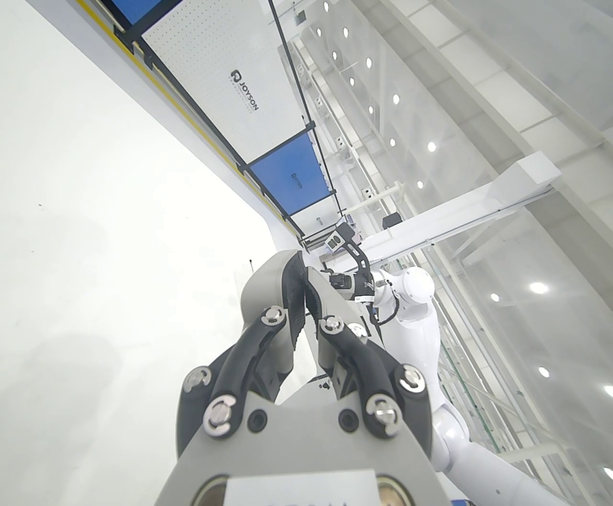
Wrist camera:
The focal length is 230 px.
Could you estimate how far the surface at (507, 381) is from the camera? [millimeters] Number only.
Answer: 3778
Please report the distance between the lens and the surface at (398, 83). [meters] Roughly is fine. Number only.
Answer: 4.03
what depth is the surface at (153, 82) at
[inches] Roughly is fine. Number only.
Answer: 65
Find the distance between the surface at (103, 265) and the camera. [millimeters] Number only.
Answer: 229
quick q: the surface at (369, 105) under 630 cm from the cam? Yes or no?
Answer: Yes
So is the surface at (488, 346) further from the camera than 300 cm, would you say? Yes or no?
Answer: Yes
